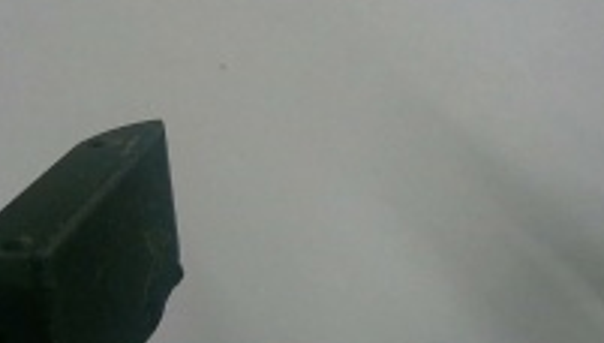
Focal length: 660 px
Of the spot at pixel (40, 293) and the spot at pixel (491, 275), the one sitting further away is the spot at pixel (491, 275).
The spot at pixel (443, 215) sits 15.6 centimetres from the camera.
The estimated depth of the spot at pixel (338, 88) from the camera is 18.4 centimetres.
